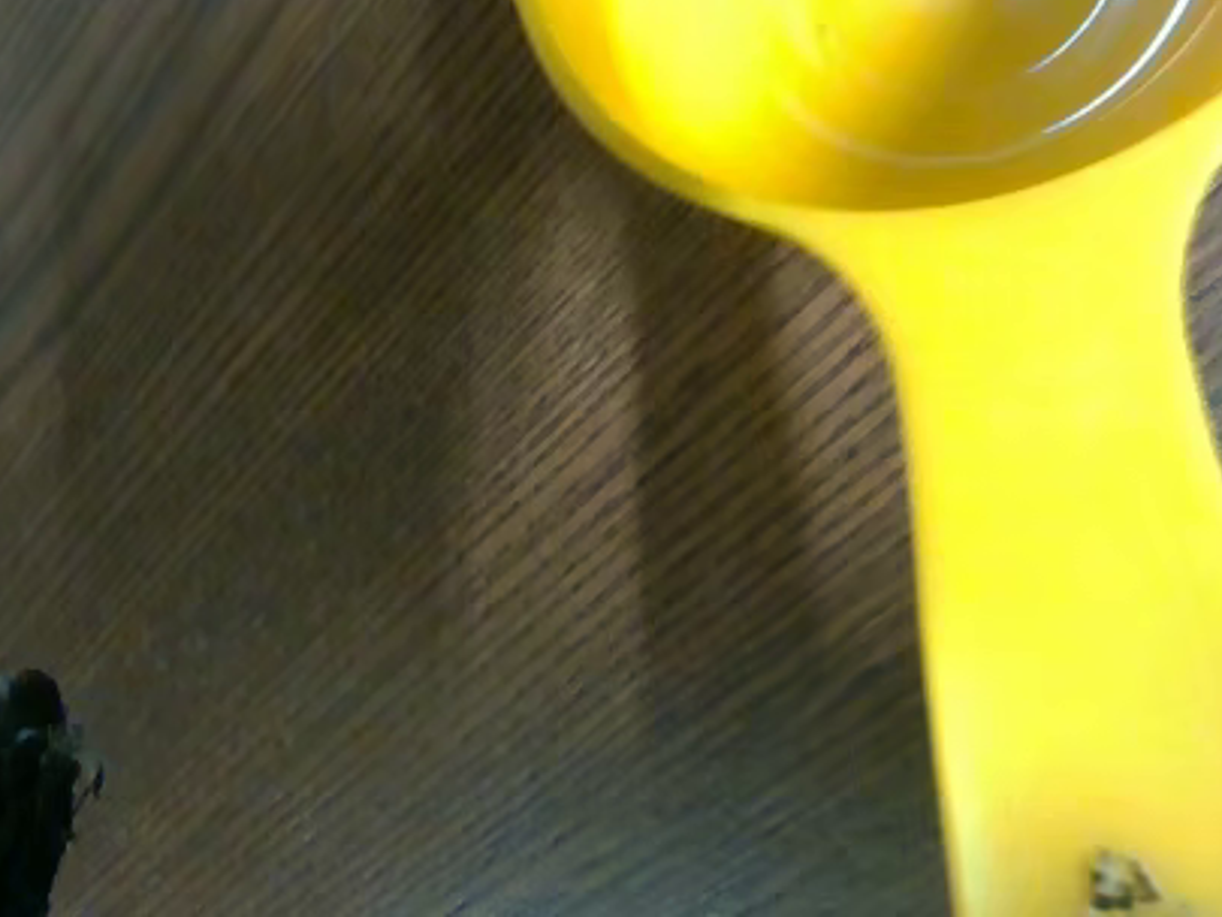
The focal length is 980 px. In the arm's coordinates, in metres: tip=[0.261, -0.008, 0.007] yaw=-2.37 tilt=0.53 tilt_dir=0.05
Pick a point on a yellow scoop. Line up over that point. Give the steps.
Yellow scoop: pixel (936, 40)
Spot straight below the gripper: (622, 657)
Error right in the image: about 0.032 m
Error up in the image: about 0.067 m
Image right, in the arm's axes = (cos(yaw), sin(yaw)) = (cos(-2.37), sin(-2.37)) = (-0.717, -0.697)
Image up, in the arm's axes = (-sin(yaw), cos(yaw)) = (0.697, -0.717)
Move = error right * image right + error up * image up = 0.032 * (-0.717, -0.697) + 0.067 * (0.697, -0.717) = (0.024, -0.070) m
New position = tip + move = (0.261, -0.008) + (0.024, -0.070) = (0.285, -0.078) m
Distance to move = sqrt(0.024^2 + (-0.070)^2) = 0.074 m
Lined up before moving (within 0.02 m)? 0.074 >= 0.02, so no
